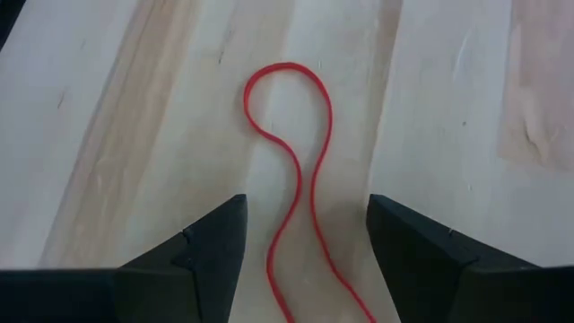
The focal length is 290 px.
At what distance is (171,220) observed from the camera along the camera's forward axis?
0.11 meters

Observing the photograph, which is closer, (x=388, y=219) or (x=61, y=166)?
(x=388, y=219)

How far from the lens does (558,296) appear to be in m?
0.04

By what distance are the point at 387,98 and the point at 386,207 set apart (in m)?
0.04

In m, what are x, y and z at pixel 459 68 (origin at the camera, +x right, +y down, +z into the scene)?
(0.065, -0.034, 0.107)

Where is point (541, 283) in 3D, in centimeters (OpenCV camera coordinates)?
(3.9, 1.9, 4.4)

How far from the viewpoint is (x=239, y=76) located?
117mm

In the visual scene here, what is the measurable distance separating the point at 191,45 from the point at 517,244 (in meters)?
0.14

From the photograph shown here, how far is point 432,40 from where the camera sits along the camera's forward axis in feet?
0.36

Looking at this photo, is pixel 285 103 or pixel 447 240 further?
pixel 285 103

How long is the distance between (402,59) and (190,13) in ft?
0.30

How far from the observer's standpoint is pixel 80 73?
12.7 centimetres

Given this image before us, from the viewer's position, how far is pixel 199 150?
0.369 feet

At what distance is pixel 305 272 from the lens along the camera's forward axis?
9.9 cm

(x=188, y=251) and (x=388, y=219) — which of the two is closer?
(x=188, y=251)

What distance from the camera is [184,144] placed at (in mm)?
114

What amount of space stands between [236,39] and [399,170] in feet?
0.27
